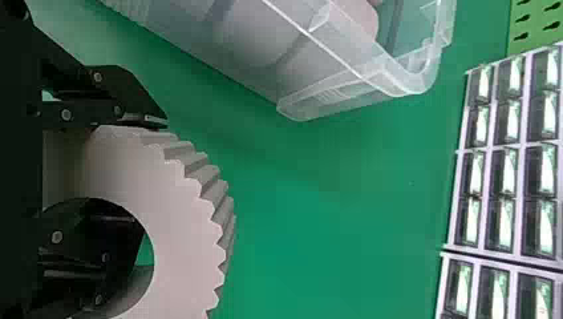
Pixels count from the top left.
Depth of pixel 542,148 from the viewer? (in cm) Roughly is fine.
39
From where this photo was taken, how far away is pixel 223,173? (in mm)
263
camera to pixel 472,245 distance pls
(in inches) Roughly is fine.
16
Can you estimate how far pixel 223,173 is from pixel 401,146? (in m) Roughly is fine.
0.27
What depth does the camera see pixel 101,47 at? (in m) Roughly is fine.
0.22
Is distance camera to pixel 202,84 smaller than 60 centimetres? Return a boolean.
True
